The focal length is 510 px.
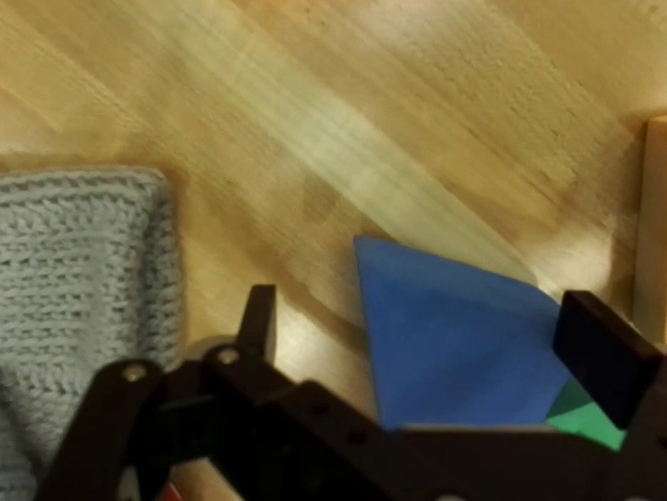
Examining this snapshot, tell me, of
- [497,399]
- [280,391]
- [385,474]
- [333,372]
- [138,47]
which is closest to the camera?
[385,474]

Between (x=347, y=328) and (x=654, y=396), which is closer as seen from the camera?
(x=654, y=396)

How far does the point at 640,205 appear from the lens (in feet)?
0.571

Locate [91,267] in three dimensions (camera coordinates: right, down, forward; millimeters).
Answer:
(-81, 6, 169)

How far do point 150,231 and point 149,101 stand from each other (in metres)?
0.048

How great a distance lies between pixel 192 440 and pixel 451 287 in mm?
95

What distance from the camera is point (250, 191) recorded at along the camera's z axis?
191 millimetres

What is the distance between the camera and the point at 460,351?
0.533ft

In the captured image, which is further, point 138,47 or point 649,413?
point 138,47

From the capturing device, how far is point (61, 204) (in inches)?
6.63

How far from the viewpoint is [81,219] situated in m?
0.169

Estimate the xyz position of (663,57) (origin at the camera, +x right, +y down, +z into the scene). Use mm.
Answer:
(105, -61, 163)

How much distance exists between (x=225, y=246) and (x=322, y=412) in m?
0.120

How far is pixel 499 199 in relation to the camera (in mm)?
182

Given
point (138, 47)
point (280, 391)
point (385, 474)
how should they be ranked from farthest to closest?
point (138, 47)
point (280, 391)
point (385, 474)

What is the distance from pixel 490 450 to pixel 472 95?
122 millimetres

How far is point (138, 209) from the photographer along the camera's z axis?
167mm

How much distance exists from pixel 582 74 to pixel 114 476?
0.564 ft

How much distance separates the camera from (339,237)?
19.2 centimetres

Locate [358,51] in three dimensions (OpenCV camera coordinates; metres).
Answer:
(0.008, -0.068, 0.174)

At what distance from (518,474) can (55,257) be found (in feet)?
0.506

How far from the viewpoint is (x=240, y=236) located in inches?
7.73

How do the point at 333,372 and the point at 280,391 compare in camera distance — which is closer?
the point at 280,391
